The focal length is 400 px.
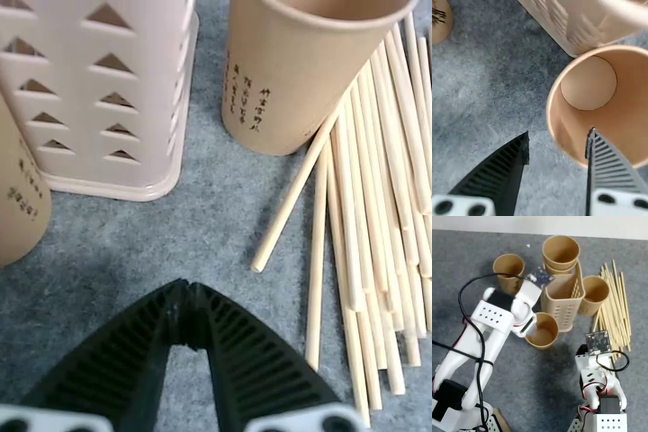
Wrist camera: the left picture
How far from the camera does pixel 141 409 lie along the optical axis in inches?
3.19

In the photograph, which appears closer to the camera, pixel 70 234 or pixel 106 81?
pixel 106 81

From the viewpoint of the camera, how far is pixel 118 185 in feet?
0.597

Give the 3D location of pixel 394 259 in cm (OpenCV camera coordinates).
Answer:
(8.2, 2.0, 18.6)

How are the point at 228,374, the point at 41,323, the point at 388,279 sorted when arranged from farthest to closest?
the point at 388,279 → the point at 41,323 → the point at 228,374

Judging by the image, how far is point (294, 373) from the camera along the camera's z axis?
9.0 cm

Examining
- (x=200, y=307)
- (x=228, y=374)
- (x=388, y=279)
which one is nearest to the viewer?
(x=228, y=374)

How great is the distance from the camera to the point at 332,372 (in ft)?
0.540

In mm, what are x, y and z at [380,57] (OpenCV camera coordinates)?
(100, -97, 249)

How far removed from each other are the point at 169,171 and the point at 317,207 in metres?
0.072

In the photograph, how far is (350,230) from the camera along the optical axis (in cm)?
18.5

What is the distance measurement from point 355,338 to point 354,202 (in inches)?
2.53

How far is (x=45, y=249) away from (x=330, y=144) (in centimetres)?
14.6

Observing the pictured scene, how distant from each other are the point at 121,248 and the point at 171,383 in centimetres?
5.9

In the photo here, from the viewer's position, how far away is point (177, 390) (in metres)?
0.152

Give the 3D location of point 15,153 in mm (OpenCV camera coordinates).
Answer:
(-61, -19, 125)

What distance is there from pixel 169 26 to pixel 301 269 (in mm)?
117

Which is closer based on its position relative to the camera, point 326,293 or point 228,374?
point 228,374

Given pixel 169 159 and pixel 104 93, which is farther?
pixel 169 159

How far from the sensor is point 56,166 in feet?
0.559

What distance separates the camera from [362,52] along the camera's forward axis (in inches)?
5.81

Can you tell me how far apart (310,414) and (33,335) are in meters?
0.116

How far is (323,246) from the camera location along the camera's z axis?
18.7cm
